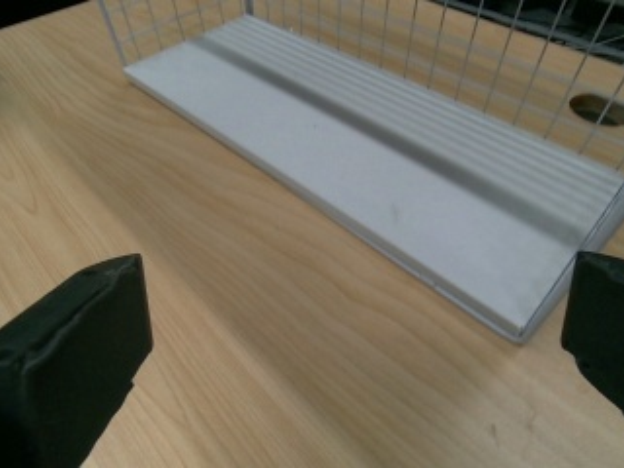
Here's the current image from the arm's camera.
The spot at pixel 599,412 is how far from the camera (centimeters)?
approx. 20.5 cm
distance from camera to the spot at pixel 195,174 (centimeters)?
approx. 31.7 cm
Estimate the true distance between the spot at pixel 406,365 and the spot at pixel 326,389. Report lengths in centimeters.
approx. 4.4 cm
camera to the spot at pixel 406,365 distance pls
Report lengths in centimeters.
approx. 22.2 cm
